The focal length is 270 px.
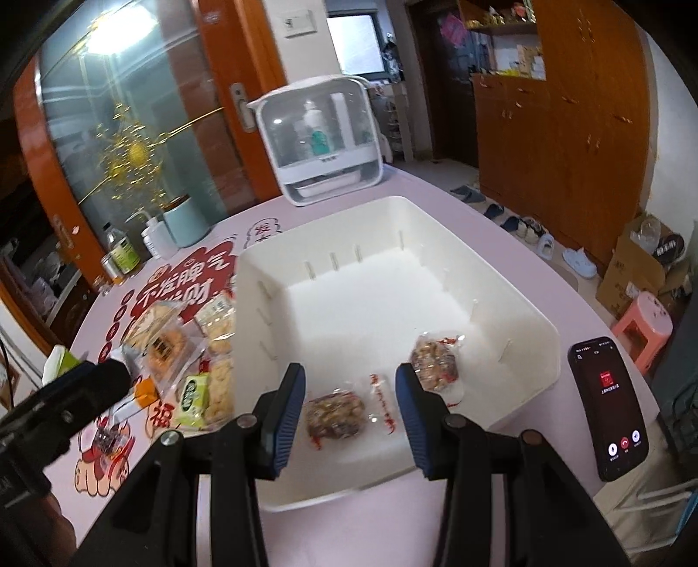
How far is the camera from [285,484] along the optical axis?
177 mm

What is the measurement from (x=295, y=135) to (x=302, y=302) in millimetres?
413

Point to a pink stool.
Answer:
(645,322)

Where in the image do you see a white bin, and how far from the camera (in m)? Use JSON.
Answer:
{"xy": [541, 331], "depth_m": 0.170}

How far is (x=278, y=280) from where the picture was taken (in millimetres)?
386

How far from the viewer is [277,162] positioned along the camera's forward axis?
1.751 ft

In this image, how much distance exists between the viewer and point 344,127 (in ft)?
1.664

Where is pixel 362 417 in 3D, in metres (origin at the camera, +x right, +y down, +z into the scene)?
(0.011, 0.103, 0.219)

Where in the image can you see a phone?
(608, 405)

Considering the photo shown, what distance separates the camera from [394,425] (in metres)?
0.226

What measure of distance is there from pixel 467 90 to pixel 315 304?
9.728ft

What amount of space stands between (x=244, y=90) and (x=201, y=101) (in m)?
0.132

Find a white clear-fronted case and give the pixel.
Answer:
(318,144)

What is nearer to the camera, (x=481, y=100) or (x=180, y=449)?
(x=180, y=449)

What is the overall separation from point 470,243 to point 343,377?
28.6cm

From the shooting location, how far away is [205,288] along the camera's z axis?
0.466m

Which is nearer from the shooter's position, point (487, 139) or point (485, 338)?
point (485, 338)

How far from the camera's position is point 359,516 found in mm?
171

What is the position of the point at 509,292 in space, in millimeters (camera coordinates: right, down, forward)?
(137, -7, 200)

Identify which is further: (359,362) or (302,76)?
(302,76)

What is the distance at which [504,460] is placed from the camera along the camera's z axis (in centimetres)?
6.3
